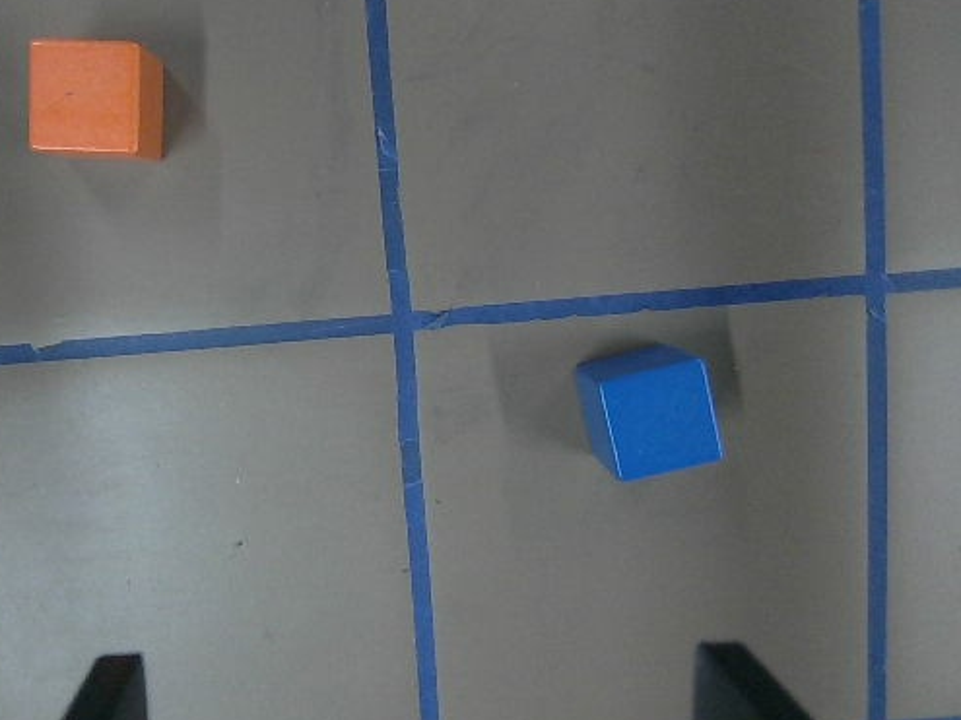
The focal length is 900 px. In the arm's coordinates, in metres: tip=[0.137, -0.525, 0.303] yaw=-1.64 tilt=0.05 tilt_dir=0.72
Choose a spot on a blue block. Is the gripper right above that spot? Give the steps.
Blue block: pixel (647, 402)
Where the gripper would land: (392, 420)
Offset right in the picture ~ 0.115 m
Offset up in the picture ~ 0.015 m
Picture right, in the arm's axes = (cos(yaw), sin(yaw)) = (cos(-1.64), sin(-1.64)) = (-0.069, -0.998)
Picture up, in the arm's axes = (-sin(yaw), cos(yaw)) = (0.998, -0.069)
Move = offset right * picture right + offset up * picture up = 0.115 * (-0.069, -0.998) + 0.015 * (0.998, -0.069) = (0.007, -0.116) m
Goal = tip + move = (0.137, -0.525) + (0.007, -0.116) = (0.144, -0.641) m
Length of the move = sqrt(0.007**2 + (-0.116)**2) = 0.116 m
Lined up (within 0.02 m)? 0.116 >= 0.02, so no
